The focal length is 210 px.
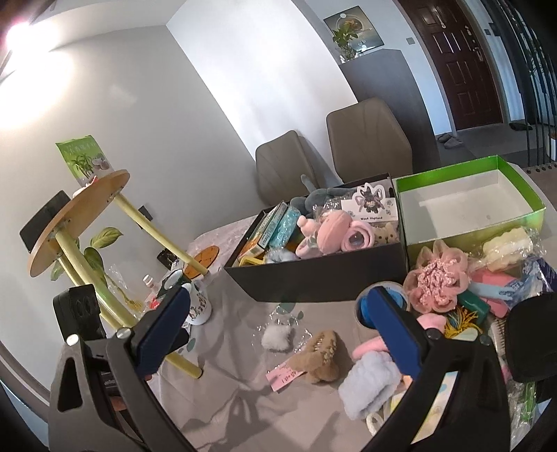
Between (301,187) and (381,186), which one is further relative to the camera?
(301,187)

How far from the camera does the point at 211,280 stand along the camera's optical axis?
0.64m

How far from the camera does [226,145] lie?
139.2 centimetres

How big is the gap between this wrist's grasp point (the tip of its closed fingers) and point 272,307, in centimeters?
31.1

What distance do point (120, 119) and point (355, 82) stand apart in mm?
1315

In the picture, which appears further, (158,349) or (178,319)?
(178,319)

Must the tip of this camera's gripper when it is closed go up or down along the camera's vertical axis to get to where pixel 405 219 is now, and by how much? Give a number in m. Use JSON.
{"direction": "up", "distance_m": 0.051}

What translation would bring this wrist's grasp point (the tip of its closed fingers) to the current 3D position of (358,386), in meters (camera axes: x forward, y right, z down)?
(0.040, 0.083, 0.134)

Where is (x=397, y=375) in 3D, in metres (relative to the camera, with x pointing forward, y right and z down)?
(0.153, 0.120, 0.152)

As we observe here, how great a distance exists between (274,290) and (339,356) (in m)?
0.17

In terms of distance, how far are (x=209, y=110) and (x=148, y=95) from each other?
1.570ft

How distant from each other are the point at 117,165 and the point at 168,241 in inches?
23.17

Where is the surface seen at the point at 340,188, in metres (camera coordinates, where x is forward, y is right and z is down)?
(0.392, 0.115, -0.072)

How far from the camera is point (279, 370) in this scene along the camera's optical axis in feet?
0.92

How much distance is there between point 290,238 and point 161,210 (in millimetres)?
841

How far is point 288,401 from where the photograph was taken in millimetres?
230

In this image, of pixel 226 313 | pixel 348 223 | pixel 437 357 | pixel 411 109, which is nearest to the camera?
pixel 437 357

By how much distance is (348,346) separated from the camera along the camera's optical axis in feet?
0.87

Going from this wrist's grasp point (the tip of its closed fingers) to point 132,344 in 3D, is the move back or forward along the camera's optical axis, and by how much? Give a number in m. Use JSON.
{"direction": "back", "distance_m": 0.070}

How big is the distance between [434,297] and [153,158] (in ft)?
4.00

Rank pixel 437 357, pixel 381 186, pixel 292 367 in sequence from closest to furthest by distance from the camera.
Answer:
pixel 437 357 → pixel 292 367 → pixel 381 186

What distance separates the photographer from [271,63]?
1.06 metres

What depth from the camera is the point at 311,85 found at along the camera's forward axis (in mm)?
1083

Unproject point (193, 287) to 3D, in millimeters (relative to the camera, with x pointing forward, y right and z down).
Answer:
(480, -212, 149)

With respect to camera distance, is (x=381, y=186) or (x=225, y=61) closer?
(x=381, y=186)

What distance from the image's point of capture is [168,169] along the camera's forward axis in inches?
39.92

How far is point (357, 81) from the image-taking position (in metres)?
0.96
